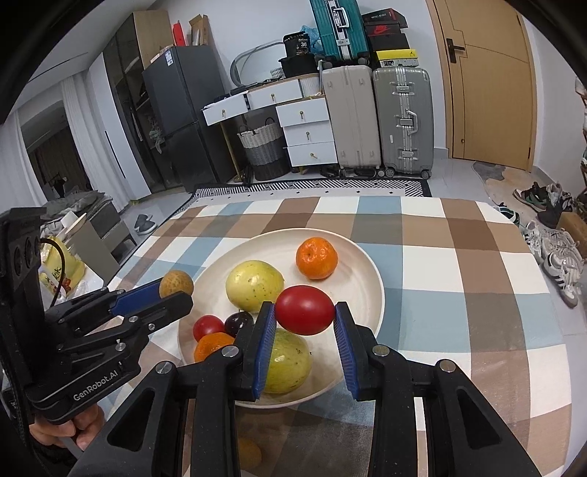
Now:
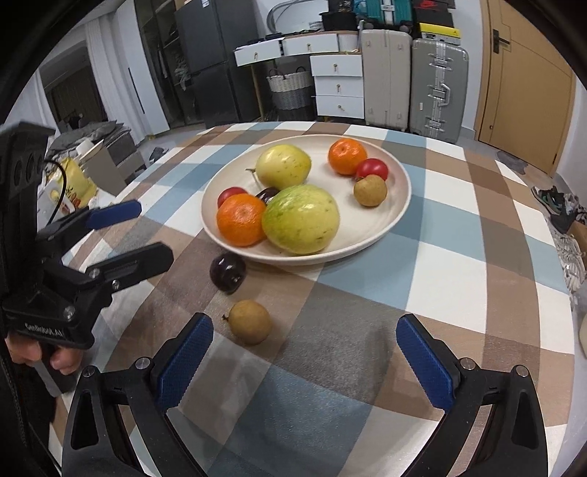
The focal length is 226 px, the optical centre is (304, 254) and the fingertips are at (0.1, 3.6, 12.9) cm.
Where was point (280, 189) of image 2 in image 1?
[252, 316]
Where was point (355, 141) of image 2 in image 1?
[322, 240]
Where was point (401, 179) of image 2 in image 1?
[374, 279]
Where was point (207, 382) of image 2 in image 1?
out of view
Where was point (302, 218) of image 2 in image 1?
[274, 375]
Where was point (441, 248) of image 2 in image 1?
[423, 352]
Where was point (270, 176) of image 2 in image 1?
[240, 302]
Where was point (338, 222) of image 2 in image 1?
[308, 367]
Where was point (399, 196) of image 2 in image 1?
[374, 300]
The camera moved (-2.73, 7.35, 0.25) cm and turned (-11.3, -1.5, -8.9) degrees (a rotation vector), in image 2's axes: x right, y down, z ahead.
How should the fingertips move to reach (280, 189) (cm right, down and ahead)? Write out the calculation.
In image 1: (252, 316)
Lens distortion: small
Without the rotation = (252, 316) rotated by (11.3, 1.5, 8.9) degrees = (254, 262)
Parallax in y = 262 - 189 = 73 px
Pixels from centre = 262 - 254 = 8 px
Depth = (focal length · move down - pixels from centre · move ahead) / parallax = (226 · 7.35 - 8 · 0.25) / 73 = (1661.1 - 2) / 73 = 1659.1 / 73 = 22.7 cm
Right of the camera ≈ -2.5 cm
Down from the camera ≈ -6.7 cm
Offset = (right, down, depth) - fingertips = (-2.5, -6.7, 22.7) - (0.1, 3.6, 12.9) = (-2.6, -10.3, 9.8) cm
Is that point where the fingertips would close? no
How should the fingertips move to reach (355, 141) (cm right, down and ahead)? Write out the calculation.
In image 1: (322, 240)
Lens distortion: too large to triangulate
Depth ≈ 23.7 cm
Right of the camera ≈ 6.0 cm
Down from the camera ≈ -13.3 cm
Offset = (right, down, depth) - fingertips = (6.0, -13.3, 23.7) - (0.1, 3.6, 12.9) = (5.9, -16.9, 10.8) cm
Is that point where the fingertips would close? no
